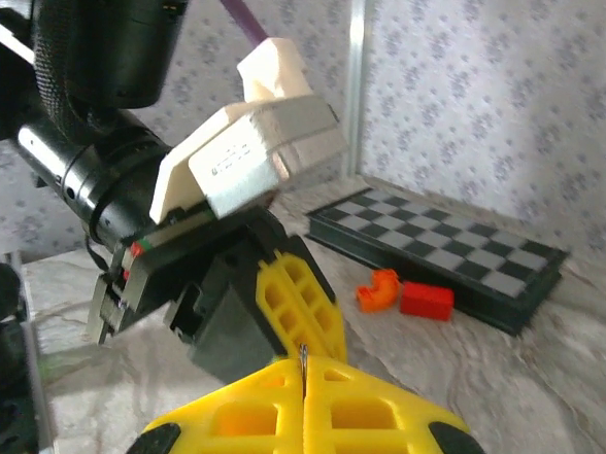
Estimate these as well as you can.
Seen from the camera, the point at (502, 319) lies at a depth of 0.480 m.
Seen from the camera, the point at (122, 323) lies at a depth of 0.155 m.
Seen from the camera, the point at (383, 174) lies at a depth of 0.967 m.
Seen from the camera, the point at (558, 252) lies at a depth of 0.564 m.
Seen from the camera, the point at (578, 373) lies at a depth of 0.423 m.
